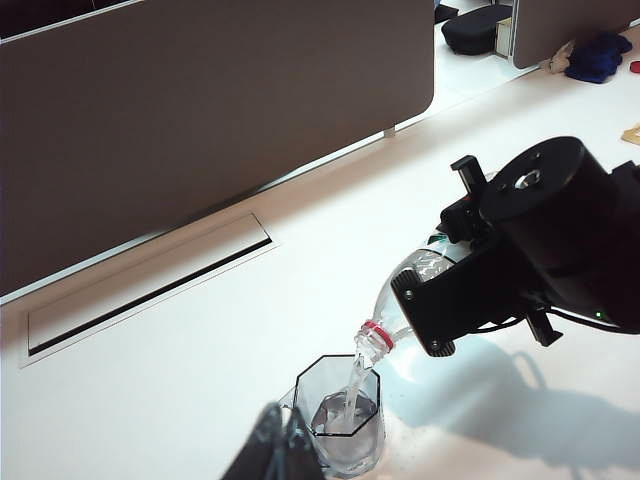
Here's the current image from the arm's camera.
The surface at (401, 126) sits 37.0 inches from the camera.
Measured from the camera, the surface at (102, 122) is 25.1 inches away.
Measured point to point, the surface at (129, 170) and the surface at (102, 122) are 3.2 inches apart.
Of the surface at (345, 226) and the surface at (74, 86), the shallower in depth is the surface at (74, 86).
The camera sees the surface at (157, 287) at a depth of 27.6 inches.
